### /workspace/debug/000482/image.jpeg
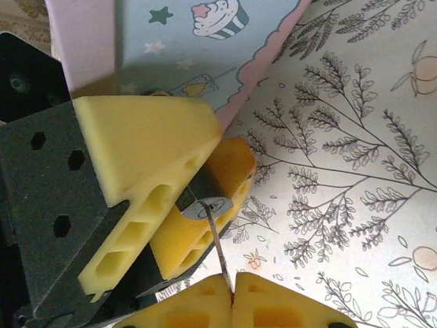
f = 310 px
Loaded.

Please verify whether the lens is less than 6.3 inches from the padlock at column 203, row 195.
yes

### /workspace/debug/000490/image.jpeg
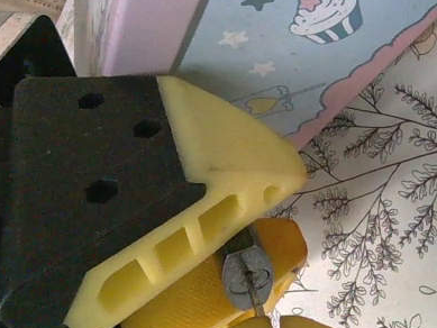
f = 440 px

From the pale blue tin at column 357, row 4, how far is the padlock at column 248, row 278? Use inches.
distance from the pale blue tin at column 357, row 4 to the padlock at column 248, row 278 is roughly 2.8 inches

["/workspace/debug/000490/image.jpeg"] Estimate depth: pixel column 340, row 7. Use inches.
The distance from the camera to pixel column 340, row 7 is 4.0 inches.

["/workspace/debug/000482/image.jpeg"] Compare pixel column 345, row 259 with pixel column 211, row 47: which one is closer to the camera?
Measured from the camera, the closer of pixel column 345, row 259 and pixel column 211, row 47 is pixel column 211, row 47.

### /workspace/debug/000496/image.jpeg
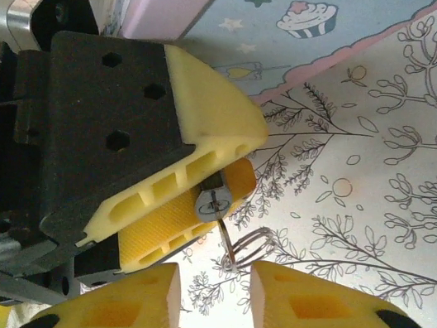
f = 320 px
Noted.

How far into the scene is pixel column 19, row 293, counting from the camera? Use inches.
Pixel column 19, row 293 is at a depth of 3.8 inches.

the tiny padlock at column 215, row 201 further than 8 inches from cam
no

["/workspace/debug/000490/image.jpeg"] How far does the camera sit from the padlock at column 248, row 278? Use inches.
The estimated depth of the padlock at column 248, row 278 from the camera is 4.2 inches.

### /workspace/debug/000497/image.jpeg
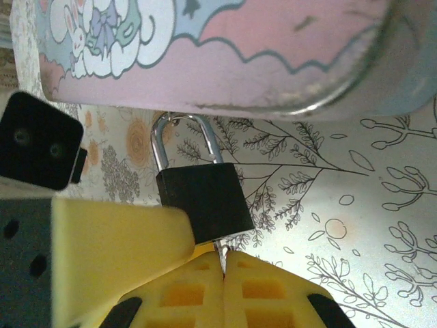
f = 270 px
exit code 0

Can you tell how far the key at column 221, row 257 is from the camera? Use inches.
The distance between the lens and the key at column 221, row 257 is 3.3 inches.

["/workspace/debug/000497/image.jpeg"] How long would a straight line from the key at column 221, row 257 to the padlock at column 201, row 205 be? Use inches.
distance from the key at column 221, row 257 to the padlock at column 201, row 205 is roughly 0.7 inches

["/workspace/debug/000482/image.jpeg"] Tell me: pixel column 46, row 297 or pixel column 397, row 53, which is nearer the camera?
Of pixel column 46, row 297 and pixel column 397, row 53, the shallower in depth is pixel column 46, row 297.

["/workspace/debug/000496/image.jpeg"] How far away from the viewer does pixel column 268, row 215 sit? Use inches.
The depth of pixel column 268, row 215 is 7.0 inches.

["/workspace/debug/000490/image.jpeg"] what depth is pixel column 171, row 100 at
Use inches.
The range from the camera to pixel column 171, row 100 is 3.8 inches.

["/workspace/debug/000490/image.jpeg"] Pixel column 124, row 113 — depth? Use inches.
Looking through the camera, pixel column 124, row 113 is about 3.8 inches away.

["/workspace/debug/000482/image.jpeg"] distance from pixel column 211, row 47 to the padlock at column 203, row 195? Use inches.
Straight-line distance, pixel column 211, row 47 to the padlock at column 203, row 195: 1.9 inches.

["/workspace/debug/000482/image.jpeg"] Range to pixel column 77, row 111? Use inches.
The camera sees pixel column 77, row 111 at a depth of 3.2 inches.

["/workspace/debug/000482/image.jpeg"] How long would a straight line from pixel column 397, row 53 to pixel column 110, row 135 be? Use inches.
Measured point to point, pixel column 397, row 53 and pixel column 110, row 135 are 4.3 inches apart.

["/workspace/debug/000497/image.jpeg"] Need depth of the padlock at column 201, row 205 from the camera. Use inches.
The z-distance from the camera to the padlock at column 201, row 205 is 3.6 inches.

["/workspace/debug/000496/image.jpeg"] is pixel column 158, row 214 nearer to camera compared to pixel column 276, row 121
yes

